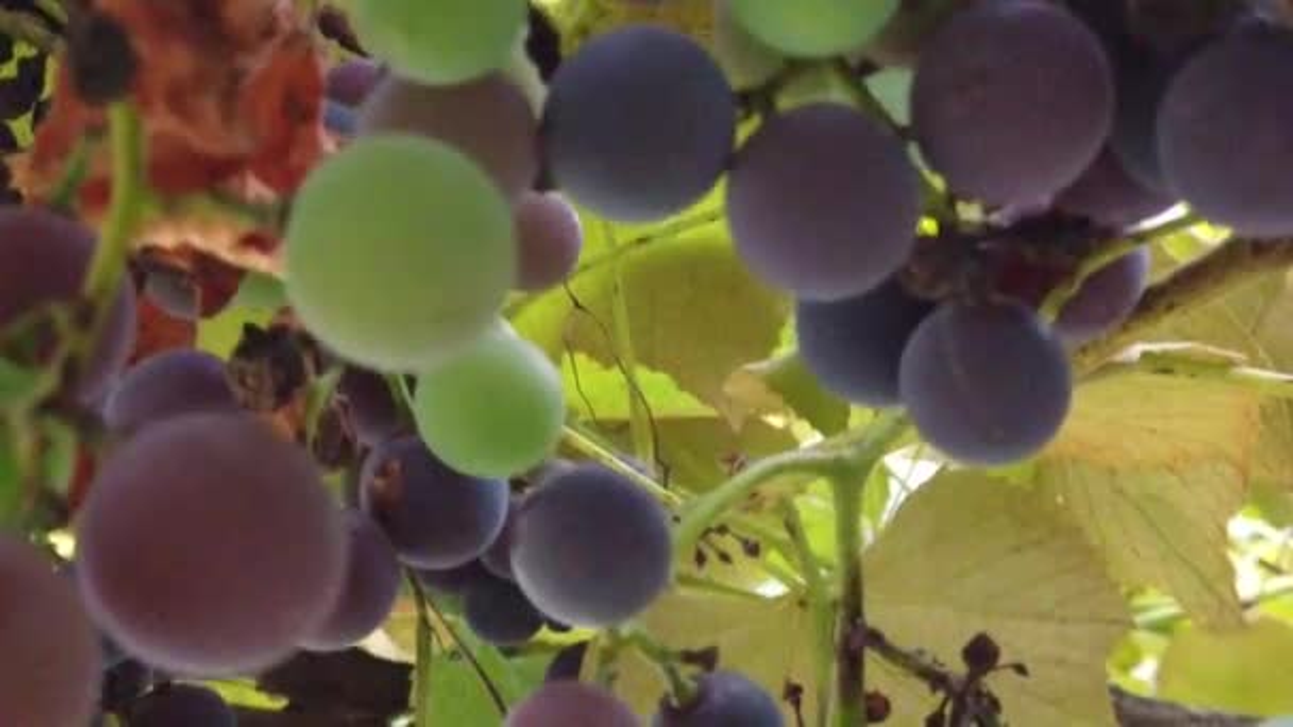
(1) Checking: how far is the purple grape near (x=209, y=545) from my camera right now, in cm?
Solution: 17.3 cm.
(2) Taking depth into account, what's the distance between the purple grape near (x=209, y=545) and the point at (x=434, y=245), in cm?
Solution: 2.3 cm.
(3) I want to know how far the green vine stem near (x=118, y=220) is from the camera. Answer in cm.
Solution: 18.2 cm.
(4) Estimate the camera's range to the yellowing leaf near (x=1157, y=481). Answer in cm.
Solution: 38.1 cm.
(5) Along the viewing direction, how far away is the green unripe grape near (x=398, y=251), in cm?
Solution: 17.3 cm.
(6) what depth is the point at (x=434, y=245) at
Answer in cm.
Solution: 17.3 cm.
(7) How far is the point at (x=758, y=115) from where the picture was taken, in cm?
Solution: 20.7 cm.
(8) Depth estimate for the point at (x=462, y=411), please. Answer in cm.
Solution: 23.6 cm.
